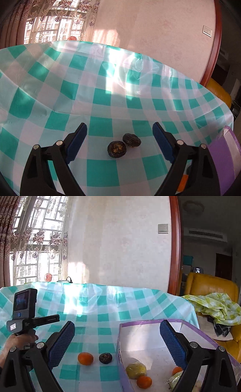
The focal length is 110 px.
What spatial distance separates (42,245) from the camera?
3.297ft

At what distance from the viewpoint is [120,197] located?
0.899 meters

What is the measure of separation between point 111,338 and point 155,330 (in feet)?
0.584

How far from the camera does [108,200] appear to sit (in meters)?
1.006

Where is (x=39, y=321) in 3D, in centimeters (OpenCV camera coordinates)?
(-20.3, 7.2, 22.0)

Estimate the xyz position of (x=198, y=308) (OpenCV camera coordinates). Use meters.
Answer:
(0.869, 0.171, 1.022)

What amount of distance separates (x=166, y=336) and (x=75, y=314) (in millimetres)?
559

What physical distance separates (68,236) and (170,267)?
1.207 metres

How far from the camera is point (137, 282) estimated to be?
971 mm

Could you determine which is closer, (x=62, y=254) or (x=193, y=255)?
(x=62, y=254)

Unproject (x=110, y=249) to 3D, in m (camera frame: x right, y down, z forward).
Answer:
(-0.106, -0.468, 1.106)

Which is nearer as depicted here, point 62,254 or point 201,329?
point 201,329

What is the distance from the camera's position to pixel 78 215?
102.3cm

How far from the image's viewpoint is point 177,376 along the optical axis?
0.184 meters

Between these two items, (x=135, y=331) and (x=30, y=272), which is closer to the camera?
(x=135, y=331)

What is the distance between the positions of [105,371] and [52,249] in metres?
1.403

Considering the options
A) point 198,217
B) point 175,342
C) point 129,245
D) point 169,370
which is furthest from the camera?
point 198,217

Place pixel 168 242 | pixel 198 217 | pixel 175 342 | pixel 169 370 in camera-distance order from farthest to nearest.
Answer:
pixel 198 217 > pixel 168 242 > pixel 169 370 > pixel 175 342

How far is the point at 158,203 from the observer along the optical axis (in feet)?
2.278

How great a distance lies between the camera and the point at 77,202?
100.9 centimetres

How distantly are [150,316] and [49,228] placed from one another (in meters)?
1.454

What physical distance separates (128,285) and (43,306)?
29.30 inches

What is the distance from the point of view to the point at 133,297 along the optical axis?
65.6 centimetres
